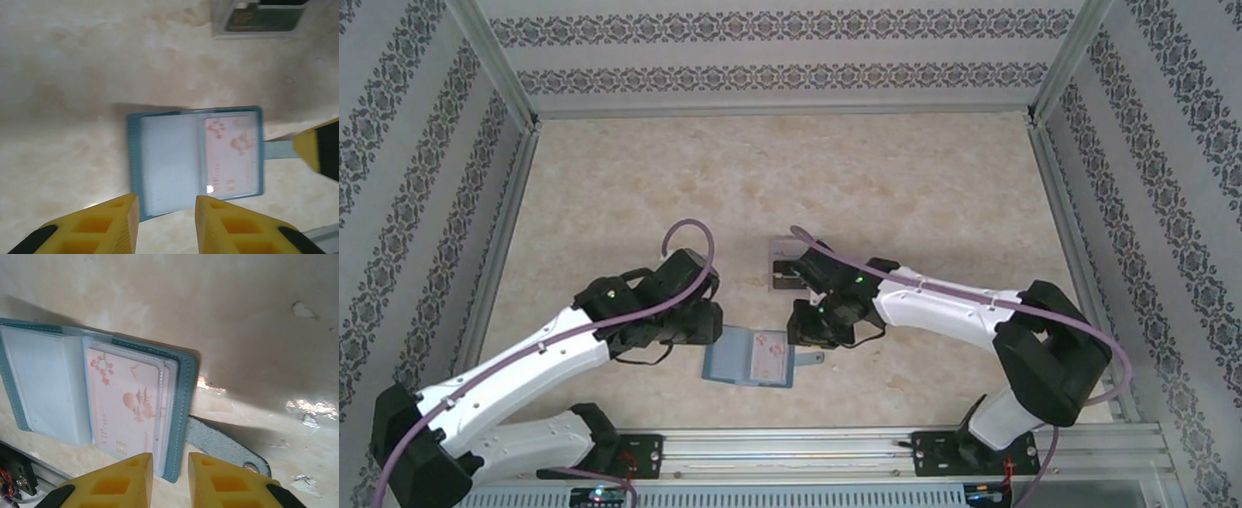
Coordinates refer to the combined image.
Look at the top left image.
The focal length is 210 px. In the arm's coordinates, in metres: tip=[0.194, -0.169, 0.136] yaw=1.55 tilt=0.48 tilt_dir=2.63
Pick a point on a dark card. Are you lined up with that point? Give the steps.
Dark card: pixel (259, 18)
Spot straight below the gripper: (140, 162)
Error right in the picture ~ 0.122 m
Error up in the picture ~ 0.146 m
Picture right, in the arm's axes = (cos(yaw), sin(yaw)) = (cos(1.55), sin(1.55)) = (0.021, 1.000)
Picture up, in the arm's axes = (-sin(yaw), cos(yaw)) = (-1.000, 0.021)
Move = error right * picture right + error up * picture up = 0.122 * (0.021, 1.000) + 0.146 * (-1.000, 0.021) = (-0.143, 0.125) m
New position = tip + move = (0.194, -0.169) + (-0.143, 0.125) = (0.051, -0.044) m
Distance to move = sqrt((-0.143)**2 + 0.125**2) = 0.190 m
Lined up (within 0.02 m)? 0.190 >= 0.02, so no
